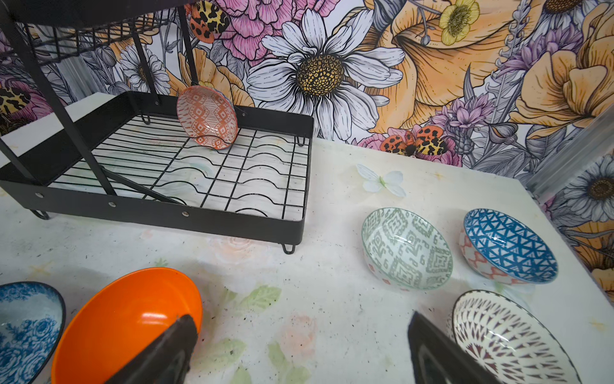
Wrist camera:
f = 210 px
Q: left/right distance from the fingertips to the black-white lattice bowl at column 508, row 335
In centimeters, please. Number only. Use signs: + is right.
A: 23.7
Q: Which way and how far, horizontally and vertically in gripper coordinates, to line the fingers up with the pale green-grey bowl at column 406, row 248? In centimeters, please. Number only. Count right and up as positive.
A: (16.2, -12.4)
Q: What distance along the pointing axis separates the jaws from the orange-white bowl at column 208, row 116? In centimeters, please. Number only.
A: 38.4
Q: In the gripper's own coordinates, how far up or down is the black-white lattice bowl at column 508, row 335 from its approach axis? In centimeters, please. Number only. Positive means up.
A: -15.1
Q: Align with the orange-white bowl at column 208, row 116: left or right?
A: left
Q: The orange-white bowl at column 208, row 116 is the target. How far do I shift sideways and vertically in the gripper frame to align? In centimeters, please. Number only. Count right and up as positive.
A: (-18.8, 3.7)
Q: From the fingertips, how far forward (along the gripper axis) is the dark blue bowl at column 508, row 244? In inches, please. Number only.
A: 8.6
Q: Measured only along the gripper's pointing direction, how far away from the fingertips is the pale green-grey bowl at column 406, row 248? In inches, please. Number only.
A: 8.2
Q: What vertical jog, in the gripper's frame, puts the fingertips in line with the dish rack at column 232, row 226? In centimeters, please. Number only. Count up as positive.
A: -6.9
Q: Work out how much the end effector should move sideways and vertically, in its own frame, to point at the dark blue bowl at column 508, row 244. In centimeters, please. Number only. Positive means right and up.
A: (32.9, -12.4)
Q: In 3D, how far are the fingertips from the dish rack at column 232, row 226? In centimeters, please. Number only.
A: 21.2
